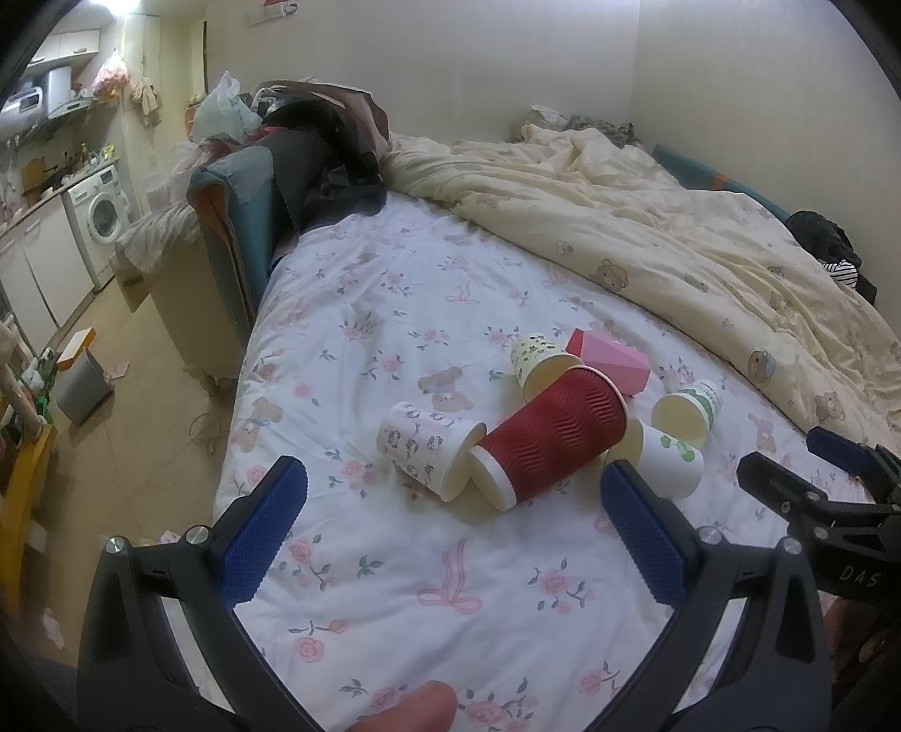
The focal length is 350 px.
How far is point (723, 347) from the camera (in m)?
0.40
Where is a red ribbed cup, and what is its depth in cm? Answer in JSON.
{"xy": [577, 418], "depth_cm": 25.9}
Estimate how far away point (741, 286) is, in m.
0.49
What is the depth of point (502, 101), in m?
1.20
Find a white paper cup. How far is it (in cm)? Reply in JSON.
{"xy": [427, 443], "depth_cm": 25.1}
